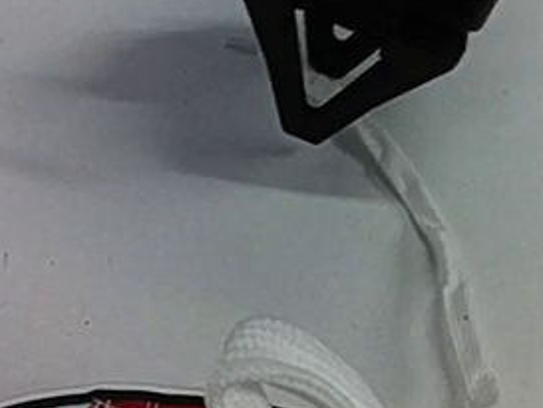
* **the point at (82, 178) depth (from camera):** 10.8 in
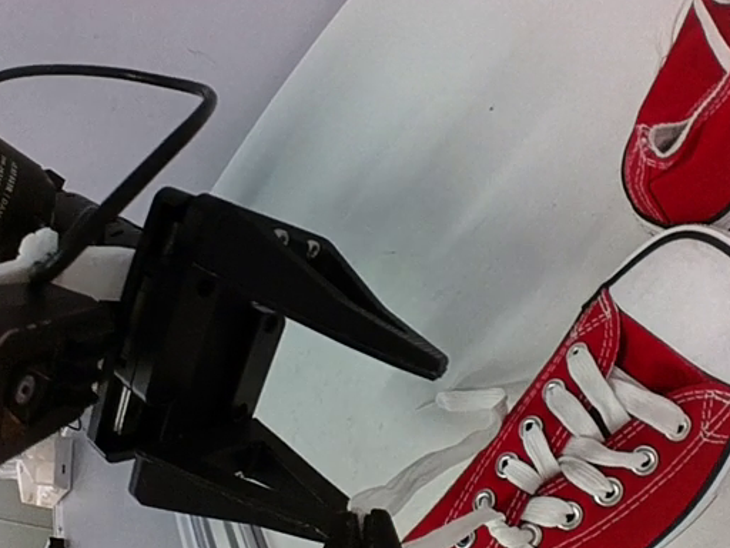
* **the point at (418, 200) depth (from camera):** 13.0 in
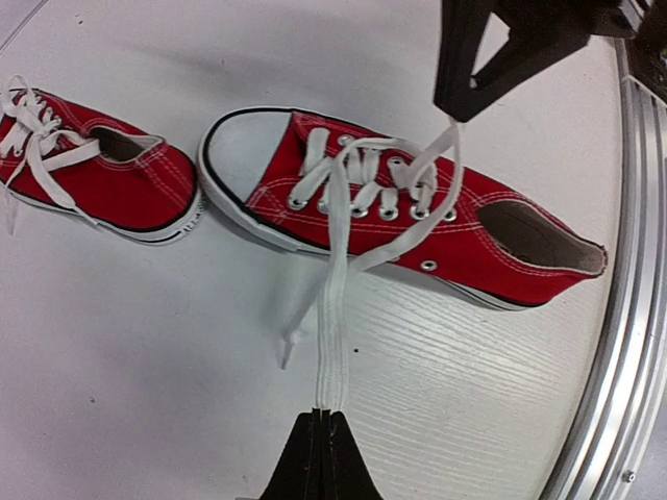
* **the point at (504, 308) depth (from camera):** 8.3 in
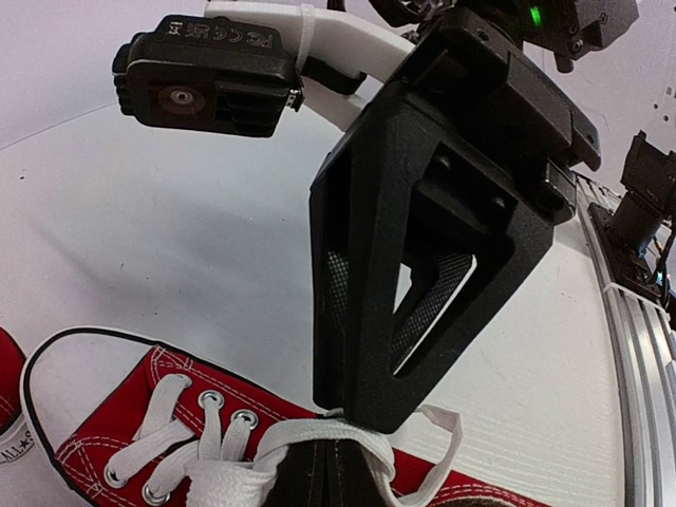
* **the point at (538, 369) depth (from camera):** 8.4 in
